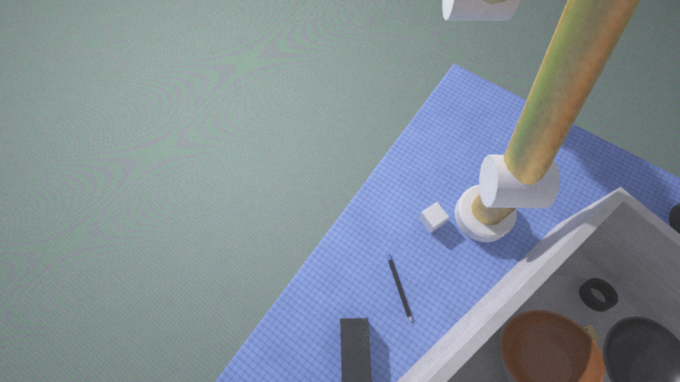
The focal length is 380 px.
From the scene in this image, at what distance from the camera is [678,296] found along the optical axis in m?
0.526

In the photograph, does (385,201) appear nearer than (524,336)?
No

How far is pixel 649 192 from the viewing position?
2.236ft

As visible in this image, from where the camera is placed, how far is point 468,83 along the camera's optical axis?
782 mm

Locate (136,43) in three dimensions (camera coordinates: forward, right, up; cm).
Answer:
(183.0, -98.6, 71.4)

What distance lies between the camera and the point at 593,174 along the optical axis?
0.697 m

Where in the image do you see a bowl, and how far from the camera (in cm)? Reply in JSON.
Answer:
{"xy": [549, 349], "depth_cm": 51.7}

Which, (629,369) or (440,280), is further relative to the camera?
(440,280)

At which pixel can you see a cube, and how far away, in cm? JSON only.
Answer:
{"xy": [433, 217], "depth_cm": 63.8}

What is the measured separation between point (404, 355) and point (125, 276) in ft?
3.963

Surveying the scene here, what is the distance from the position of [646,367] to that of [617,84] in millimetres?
1613

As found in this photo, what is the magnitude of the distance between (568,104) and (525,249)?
1.047ft

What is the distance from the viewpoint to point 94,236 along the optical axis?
4.793 feet

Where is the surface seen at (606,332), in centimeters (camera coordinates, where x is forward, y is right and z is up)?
(58.7, 41.3, -22.0)

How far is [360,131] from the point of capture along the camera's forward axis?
1.612 m

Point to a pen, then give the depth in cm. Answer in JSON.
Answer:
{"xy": [399, 287], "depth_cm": 62.0}

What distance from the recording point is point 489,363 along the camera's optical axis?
578 millimetres

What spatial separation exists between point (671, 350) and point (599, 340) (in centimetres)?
10.9

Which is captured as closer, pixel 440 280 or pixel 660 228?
pixel 660 228

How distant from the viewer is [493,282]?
627 millimetres
